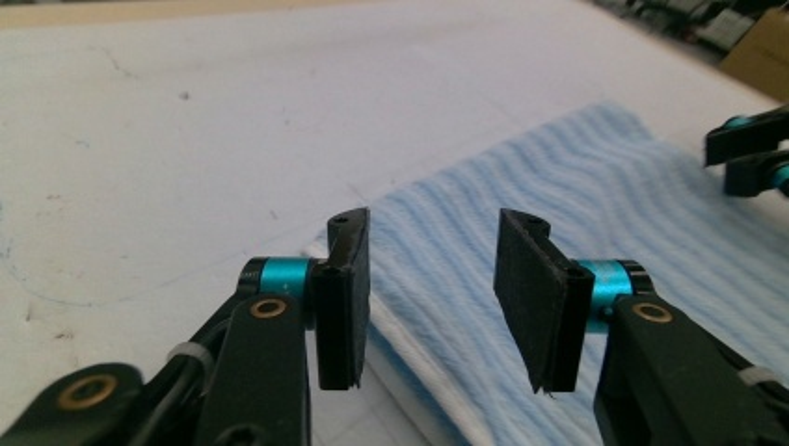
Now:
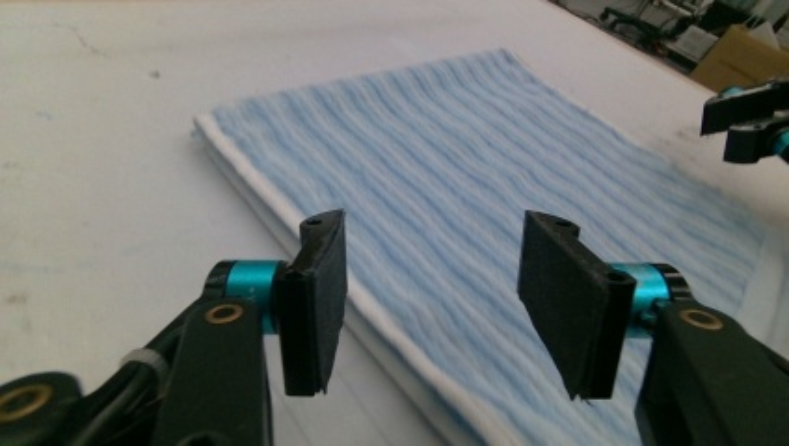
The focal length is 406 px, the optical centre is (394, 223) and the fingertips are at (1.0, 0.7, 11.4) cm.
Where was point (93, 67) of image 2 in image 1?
[126, 91]
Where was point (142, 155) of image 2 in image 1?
[175, 183]
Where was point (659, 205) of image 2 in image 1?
[678, 218]
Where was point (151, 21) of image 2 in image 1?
[180, 39]
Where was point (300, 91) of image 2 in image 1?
[328, 111]
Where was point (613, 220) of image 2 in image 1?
[623, 231]
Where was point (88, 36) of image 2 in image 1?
[121, 58]
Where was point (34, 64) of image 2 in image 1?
[71, 90]
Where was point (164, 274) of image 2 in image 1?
[200, 307]
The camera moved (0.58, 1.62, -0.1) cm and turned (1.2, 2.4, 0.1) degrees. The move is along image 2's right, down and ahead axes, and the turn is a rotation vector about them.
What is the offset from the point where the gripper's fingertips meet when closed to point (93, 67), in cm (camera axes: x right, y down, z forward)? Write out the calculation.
In image 1: (126, 91)
Lens distortion: small
Without the rotation = (126, 91) rotated by (-1.2, -2.4, -0.1) degrees = (103, 97)
Parallax in y = 97 - 67 = 30 px
Pixels from centre = 97 - 223 = -126 px
Depth = (focal length * move down - pixels from centre * move ahead) / parallax = (406 * 1.62 - (-126) * (-0.1)) / 30 = (657.72 - 12.6) / 30 = 645.12 / 30 = 21.5 cm
Right of the camera ≈ -16.2 cm
Down from the camera ≈ -8.4 cm
From the fingertips = (right, down, depth) - fingertips = (-16.2, -8.4, 21.5) - (1.0, 0.7, 11.4) = (-17.2, -9.1, 10.1) cm
Between the fingers? no
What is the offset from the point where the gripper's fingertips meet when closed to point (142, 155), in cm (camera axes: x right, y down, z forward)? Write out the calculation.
In image 1: (175, 183)
Lens distortion: small
Without the rotation = (175, 183) rotated by (-1.2, -2.4, -0.1) degrees = (153, 191)
Parallax in y = 191 - 155 = 36 px
Pixels from centre = 191 - 223 = -32 px
Depth = (focal length * move down - pixels from centre * move ahead) / parallax = (406 * 1.62 - (-32) * (-0.1)) / 36 = (657.72 - 3.2) / 36 = 654.52 / 36 = 18.2 cm
Right of the camera = (x - centre x) * depth / focal length = (142 - 394) * 18.2 / 406 = -11.3 cm
Down from the camera = (y - centre y) * depth / focal length = (155 - 223) * 18.2 / 406 = -3.0 cm
From the fingertips = (right, down, depth) - fingertips = (-11.3, -3.0, 18.2) - (1.0, 0.7, 11.4) = (-12.3, -3.7, 6.8) cm
Between the fingers? no
